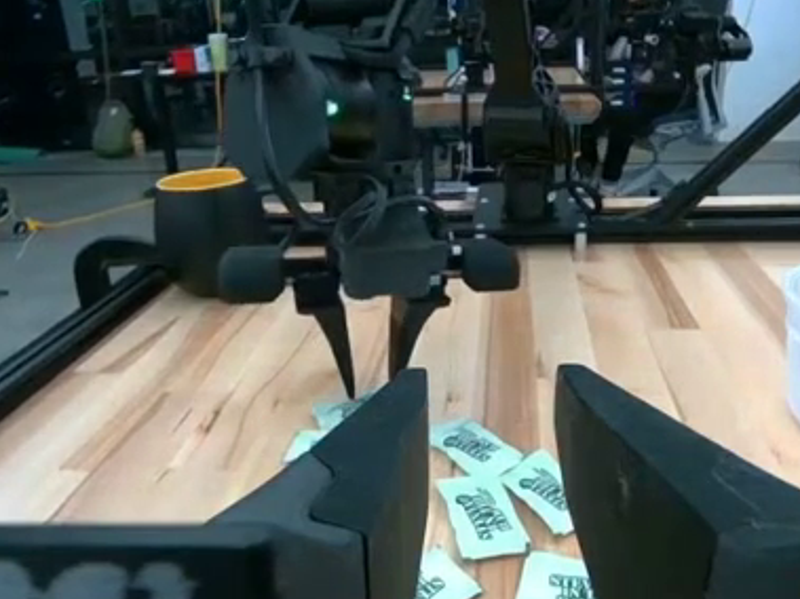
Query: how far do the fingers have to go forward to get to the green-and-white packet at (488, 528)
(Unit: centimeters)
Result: Something like 18.1 cm.
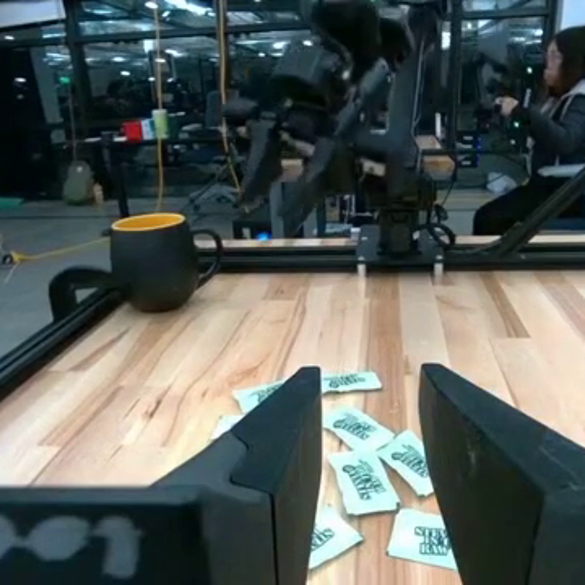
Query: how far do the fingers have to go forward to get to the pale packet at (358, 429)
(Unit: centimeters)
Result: Something like 24.9 cm.
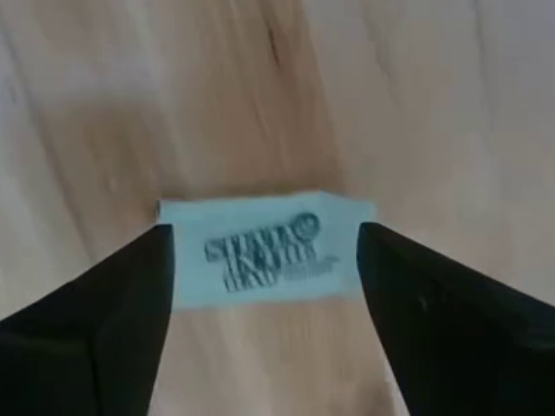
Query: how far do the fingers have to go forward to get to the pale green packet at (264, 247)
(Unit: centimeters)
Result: Something like 2.1 cm.
